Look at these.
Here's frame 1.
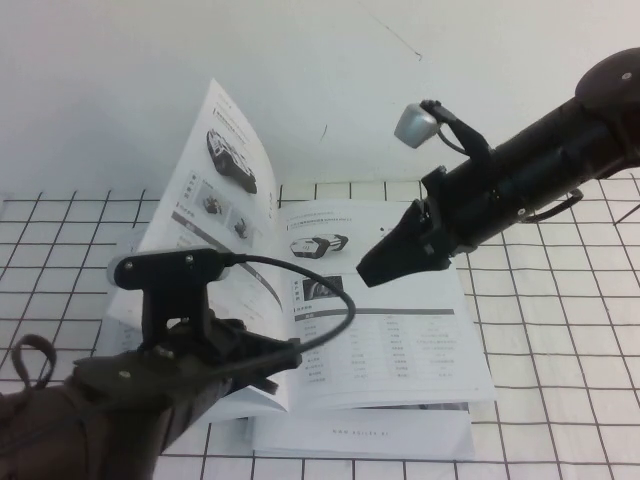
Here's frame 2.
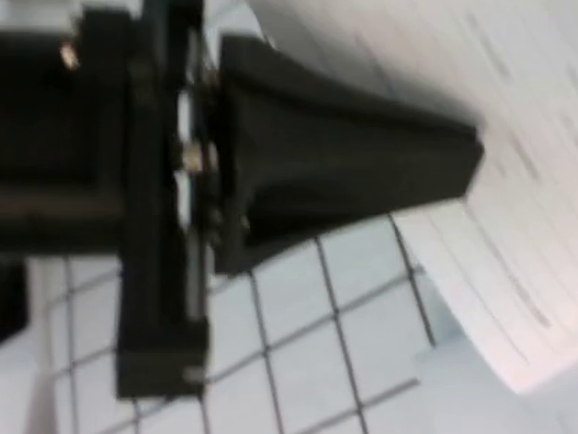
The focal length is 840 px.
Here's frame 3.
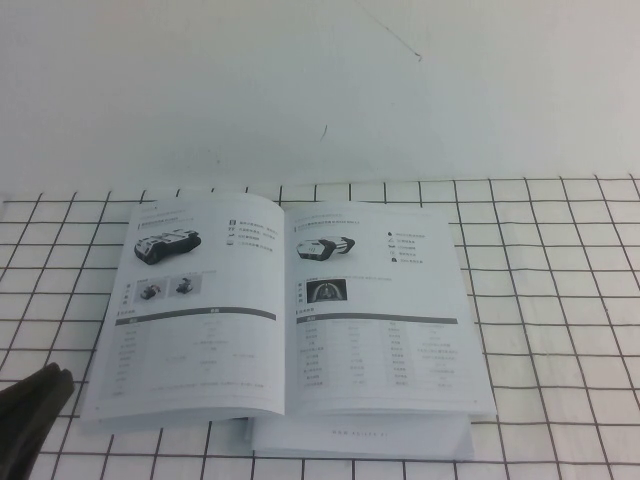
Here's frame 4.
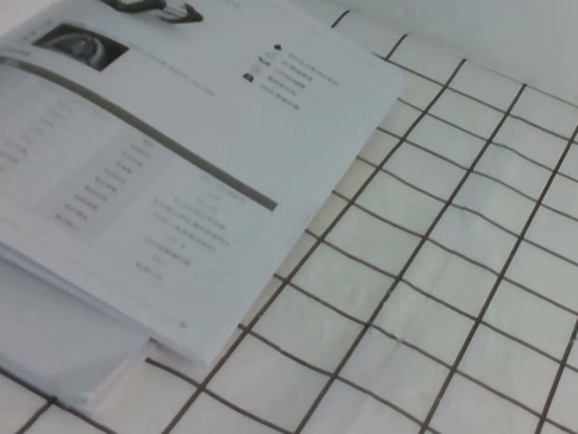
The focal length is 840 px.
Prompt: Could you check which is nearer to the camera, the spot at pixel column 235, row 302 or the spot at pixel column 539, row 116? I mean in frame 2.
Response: spot at pixel column 539, row 116

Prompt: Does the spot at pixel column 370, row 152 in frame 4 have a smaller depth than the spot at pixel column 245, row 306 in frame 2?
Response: No.

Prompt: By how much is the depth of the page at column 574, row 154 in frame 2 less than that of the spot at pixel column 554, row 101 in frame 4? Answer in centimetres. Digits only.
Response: 36

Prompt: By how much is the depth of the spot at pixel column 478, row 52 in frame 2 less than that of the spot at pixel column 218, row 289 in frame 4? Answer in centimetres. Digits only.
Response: 17

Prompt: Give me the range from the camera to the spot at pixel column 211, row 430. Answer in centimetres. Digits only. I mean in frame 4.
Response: 37

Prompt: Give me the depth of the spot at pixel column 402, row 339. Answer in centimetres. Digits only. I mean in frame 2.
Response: 36

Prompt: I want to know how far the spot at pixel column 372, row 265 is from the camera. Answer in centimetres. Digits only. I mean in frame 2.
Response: 39

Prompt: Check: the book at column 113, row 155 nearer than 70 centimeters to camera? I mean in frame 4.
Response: Yes.

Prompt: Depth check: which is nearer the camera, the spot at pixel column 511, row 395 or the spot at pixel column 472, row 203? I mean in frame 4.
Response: spot at pixel column 511, row 395

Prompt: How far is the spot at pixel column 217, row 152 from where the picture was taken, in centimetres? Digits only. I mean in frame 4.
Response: 48

